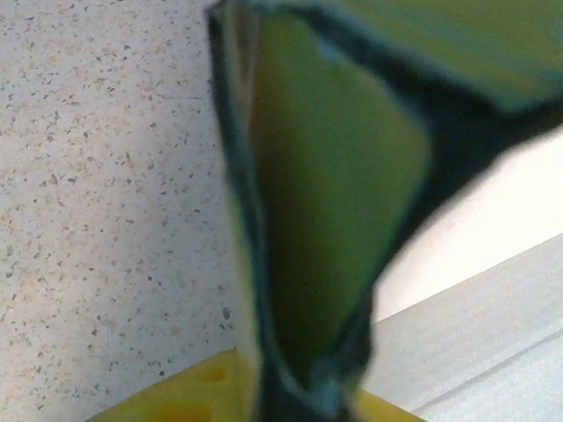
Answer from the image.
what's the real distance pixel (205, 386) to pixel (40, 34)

24.8 cm

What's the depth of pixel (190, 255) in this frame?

22.7 cm

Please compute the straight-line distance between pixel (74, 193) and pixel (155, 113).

6.0 cm

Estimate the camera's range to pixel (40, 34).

24.9 cm

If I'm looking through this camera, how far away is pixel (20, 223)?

22.4 cm

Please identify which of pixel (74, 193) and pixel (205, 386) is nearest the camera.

pixel (205, 386)

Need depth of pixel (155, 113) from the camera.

24.4 cm

